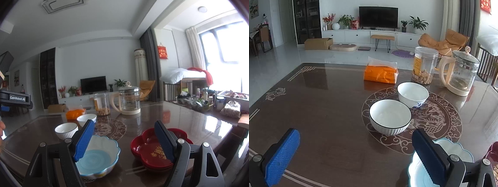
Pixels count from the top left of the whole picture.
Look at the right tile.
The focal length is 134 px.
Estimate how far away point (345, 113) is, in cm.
42.8
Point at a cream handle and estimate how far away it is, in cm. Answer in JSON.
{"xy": [444, 70], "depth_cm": 53.6}
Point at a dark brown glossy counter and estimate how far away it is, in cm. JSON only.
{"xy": [318, 115], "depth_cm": 42.0}
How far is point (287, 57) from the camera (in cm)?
272.7
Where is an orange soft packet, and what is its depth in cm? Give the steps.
Pixel: (381, 73)
Edge pixels: (365, 68), (397, 75)
Apparent size = sqrt((397 - 365)^2 + (75 - 68)^2) = 33 px
Actual size ≈ 14.6 cm
Depth = focal length * actual size / apparent size = 134 * 14.6 / 33 = 59.3 cm
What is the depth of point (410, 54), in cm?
236.6
